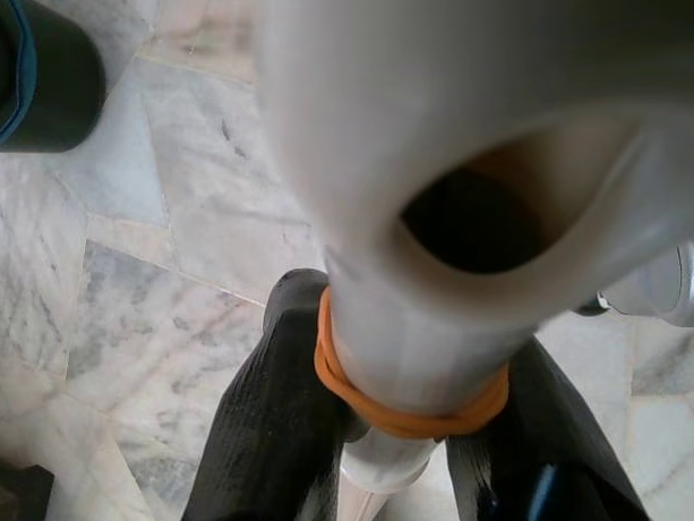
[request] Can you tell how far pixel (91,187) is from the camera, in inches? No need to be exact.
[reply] 33 in
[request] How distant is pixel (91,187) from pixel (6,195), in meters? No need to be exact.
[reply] 0.20 m
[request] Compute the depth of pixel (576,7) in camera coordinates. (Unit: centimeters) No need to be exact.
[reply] 4 cm
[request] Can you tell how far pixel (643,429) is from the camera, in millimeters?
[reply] 644 mm
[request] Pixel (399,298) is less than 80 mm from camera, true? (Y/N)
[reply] Y
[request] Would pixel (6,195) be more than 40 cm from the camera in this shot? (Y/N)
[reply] Y
